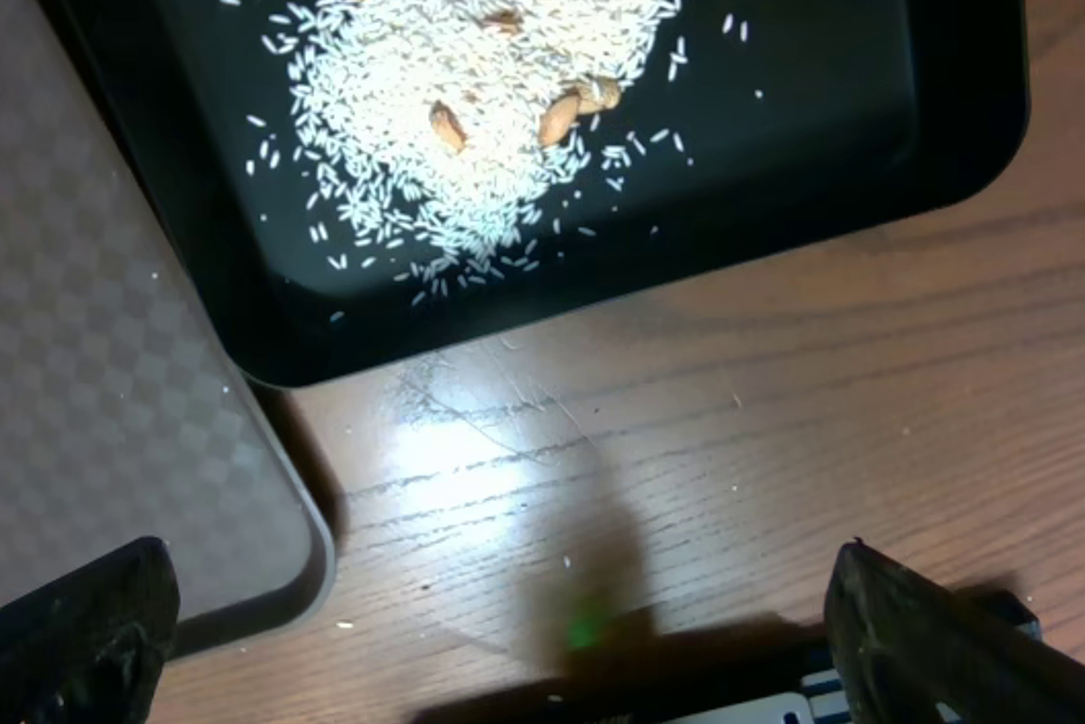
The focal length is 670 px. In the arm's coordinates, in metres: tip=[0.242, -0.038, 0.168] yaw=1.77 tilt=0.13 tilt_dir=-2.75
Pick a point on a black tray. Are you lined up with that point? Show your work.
Black tray: pixel (878, 132)
Spot straight below the gripper: (505, 333)
Offset right in the image ≈ 0.136 m
Offset up in the image ≈ 0.071 m
Image right, in the arm's axes = (cos(yaw), sin(yaw)) = (cos(1.77), sin(1.77)) = (-0.198, 0.980)
Image up, in the arm's axes = (-sin(yaw), cos(yaw)) = (-0.980, -0.198)
Move = offset right × image right + offset up × image up = 0.136 × (-0.198, 0.980) + 0.071 × (-0.980, -0.198) = (-0.097, 0.119) m
New position = tip + move = (0.242, -0.038) + (-0.097, 0.119) = (0.145, 0.081) m
Length of the move = √((-0.097)² + 0.119²) = 0.154 m
Lined up (within 0.02 m)? 0.154 ≥ 0.02, so no
